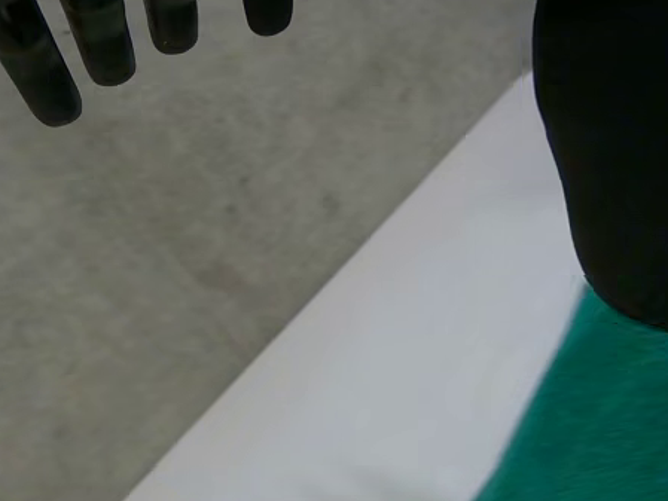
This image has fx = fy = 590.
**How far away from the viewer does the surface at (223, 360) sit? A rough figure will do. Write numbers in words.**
sixty-eight centimetres

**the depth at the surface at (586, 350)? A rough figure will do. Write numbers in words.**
thirty-four centimetres

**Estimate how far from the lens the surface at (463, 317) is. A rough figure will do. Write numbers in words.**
forty-six centimetres

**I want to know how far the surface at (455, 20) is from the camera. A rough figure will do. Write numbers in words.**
ninety-one centimetres

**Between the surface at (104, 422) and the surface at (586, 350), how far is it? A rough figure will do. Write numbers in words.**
forty-nine centimetres

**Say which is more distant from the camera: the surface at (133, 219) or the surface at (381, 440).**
the surface at (133, 219)

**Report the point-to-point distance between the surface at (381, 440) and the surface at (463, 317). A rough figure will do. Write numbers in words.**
twelve centimetres

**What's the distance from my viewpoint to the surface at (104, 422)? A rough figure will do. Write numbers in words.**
sixty-one centimetres

